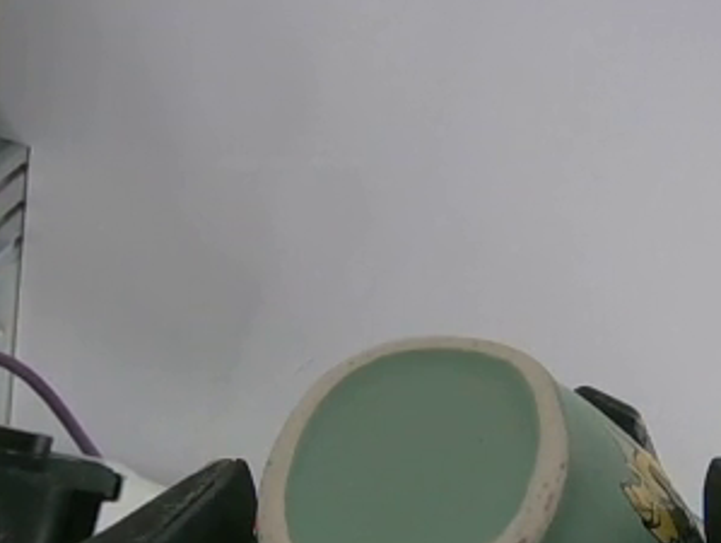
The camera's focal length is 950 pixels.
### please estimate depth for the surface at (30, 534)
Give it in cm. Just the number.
41.2

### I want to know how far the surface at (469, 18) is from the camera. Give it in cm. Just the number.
63.4

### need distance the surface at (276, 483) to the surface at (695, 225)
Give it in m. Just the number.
0.604

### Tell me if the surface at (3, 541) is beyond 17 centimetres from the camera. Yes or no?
Yes

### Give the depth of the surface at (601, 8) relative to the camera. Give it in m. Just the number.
0.620

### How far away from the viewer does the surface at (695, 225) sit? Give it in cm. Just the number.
67.3

